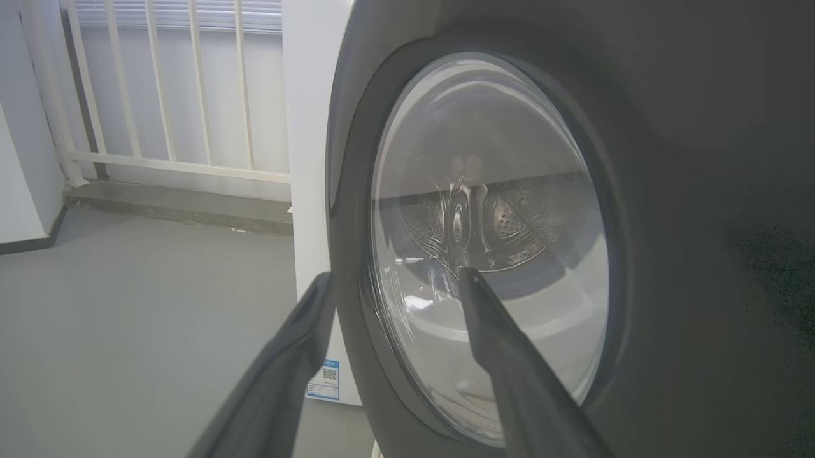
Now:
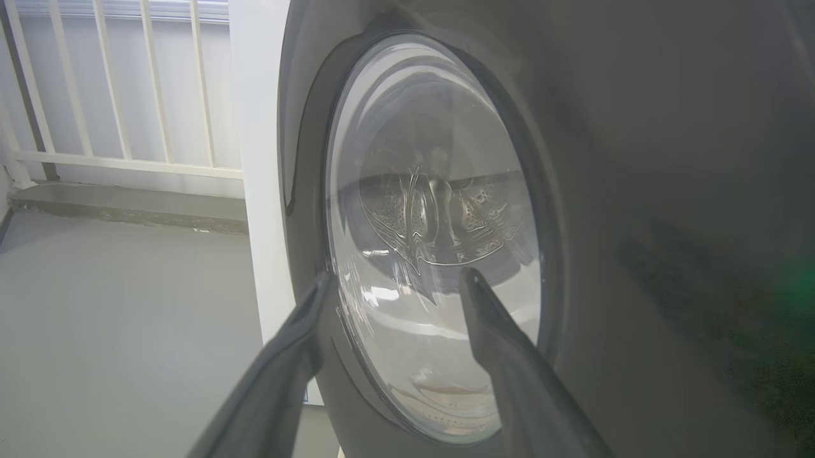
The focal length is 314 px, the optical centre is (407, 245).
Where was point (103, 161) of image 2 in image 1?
[150, 162]
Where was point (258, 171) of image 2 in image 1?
[305, 174]
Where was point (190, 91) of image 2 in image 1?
[232, 98]
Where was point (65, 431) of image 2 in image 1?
[111, 416]
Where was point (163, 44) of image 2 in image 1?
[209, 53]
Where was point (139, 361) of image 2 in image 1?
[181, 352]
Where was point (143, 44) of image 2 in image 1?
[191, 52]
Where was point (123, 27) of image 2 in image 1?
[173, 36]
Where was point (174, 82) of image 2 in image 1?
[218, 88]
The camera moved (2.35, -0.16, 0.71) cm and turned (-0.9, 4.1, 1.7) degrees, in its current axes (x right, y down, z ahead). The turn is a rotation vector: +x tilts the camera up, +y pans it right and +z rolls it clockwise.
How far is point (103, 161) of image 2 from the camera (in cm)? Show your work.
Same point in image 1: (150, 162)
Lens distortion: too large to triangulate
Estimated depth ~ 127.1 cm
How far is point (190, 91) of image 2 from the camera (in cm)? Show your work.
Same point in image 1: (232, 98)
Lens distortion: small
Without the rotation = (232, 98) rotated by (0.9, -4.1, -1.7) degrees = (195, 91)
Shift in x = 195 - 190 = 5 px, too small to triangulate
Estimated depth ~ 117.7 cm
